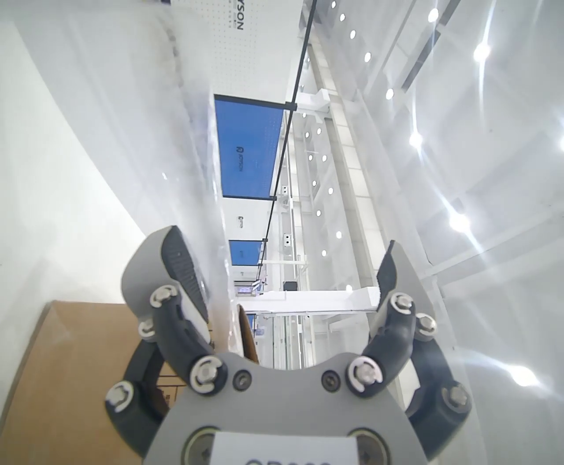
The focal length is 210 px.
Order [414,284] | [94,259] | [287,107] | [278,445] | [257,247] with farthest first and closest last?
[257,247], [287,107], [94,259], [414,284], [278,445]

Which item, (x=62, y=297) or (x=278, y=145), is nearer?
(x=62, y=297)

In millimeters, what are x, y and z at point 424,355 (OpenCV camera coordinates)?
(50, 45, 74)

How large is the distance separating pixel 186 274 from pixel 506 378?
14.660 ft

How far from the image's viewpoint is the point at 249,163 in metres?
2.63

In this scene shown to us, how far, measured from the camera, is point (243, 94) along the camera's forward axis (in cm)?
199.0

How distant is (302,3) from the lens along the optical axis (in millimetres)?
1434

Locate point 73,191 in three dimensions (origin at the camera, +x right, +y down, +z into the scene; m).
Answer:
(-0.198, -0.037, 0.184)

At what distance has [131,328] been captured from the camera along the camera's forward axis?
16.6 cm

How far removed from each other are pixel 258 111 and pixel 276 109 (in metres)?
0.19

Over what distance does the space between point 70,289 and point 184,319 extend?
201mm

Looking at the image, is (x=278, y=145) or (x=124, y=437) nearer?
(x=124, y=437)

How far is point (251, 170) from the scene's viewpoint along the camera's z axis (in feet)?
8.89

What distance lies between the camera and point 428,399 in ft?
0.21

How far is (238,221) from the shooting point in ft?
12.16

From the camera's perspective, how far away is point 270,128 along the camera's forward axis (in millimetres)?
2229

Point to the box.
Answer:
(66, 375)

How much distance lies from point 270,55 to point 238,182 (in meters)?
1.52
